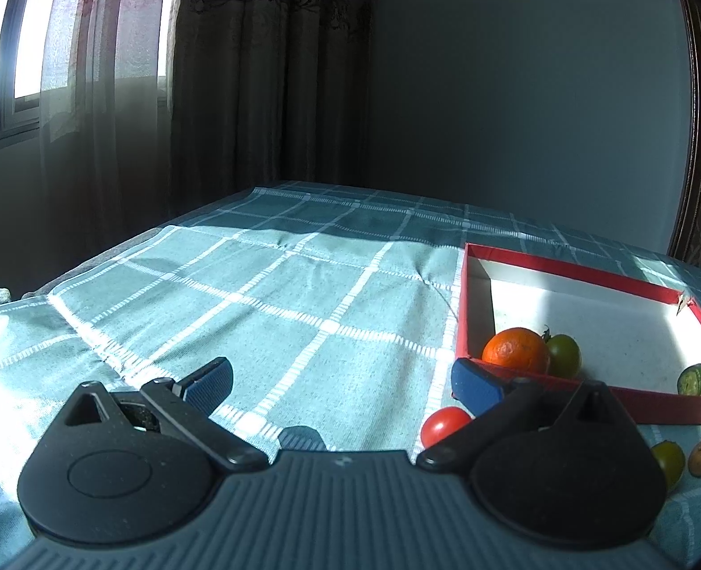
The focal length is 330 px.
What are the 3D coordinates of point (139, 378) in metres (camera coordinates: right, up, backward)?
(-0.136, -0.061, -0.179)

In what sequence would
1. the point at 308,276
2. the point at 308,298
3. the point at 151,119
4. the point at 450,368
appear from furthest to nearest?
the point at 151,119, the point at 308,276, the point at 308,298, the point at 450,368

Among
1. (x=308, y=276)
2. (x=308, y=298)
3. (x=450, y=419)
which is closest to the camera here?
(x=450, y=419)

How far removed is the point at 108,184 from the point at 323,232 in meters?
0.552

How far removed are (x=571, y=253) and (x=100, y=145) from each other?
923mm

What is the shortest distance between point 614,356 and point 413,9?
4.394ft

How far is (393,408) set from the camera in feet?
0.598

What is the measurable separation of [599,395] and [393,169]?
4.246 feet

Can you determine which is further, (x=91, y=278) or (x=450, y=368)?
(x=91, y=278)

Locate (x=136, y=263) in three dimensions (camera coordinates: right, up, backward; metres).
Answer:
(-0.243, 0.024, -0.322)

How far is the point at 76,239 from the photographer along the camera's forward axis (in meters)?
0.563

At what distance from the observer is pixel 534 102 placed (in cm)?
88.1

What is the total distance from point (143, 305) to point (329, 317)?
0.166 meters

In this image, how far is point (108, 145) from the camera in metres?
0.546

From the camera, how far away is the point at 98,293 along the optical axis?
26.2 cm

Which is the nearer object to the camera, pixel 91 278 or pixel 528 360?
pixel 528 360

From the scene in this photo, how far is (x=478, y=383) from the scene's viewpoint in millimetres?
113

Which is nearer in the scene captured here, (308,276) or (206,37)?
(308,276)

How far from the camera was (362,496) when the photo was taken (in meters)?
0.050

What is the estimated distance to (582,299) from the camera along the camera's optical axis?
297mm

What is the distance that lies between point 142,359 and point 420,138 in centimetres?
121.4

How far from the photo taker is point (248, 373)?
0.657 feet

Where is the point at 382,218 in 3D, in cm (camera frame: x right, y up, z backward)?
(4.7, 9.8, -48.4)
